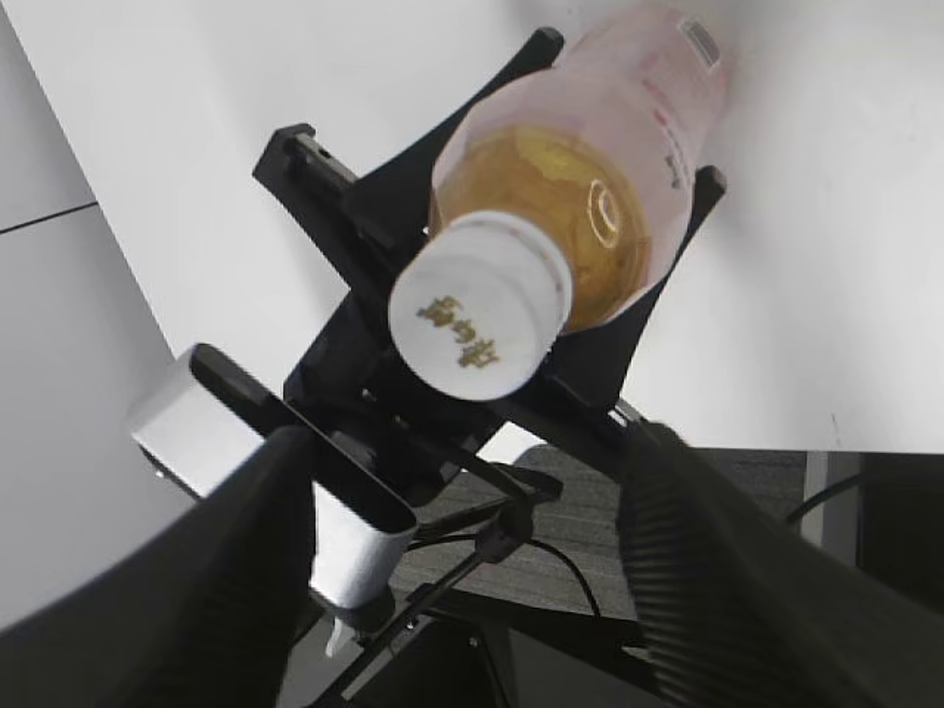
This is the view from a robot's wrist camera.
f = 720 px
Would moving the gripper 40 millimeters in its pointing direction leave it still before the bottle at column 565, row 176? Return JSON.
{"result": true}
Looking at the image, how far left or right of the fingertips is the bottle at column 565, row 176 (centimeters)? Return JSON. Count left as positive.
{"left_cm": -2.4}
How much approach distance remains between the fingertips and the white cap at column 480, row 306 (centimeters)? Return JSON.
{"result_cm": 2.8}
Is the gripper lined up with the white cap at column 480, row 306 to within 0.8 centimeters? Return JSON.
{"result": false}
